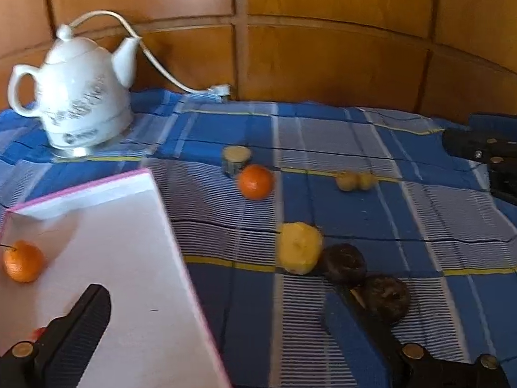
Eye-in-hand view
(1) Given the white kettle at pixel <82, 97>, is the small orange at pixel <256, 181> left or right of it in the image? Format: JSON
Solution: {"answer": "right"}
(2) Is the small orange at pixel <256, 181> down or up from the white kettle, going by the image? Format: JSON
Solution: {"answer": "down"}
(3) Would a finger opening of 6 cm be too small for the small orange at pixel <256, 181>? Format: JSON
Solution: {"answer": false}
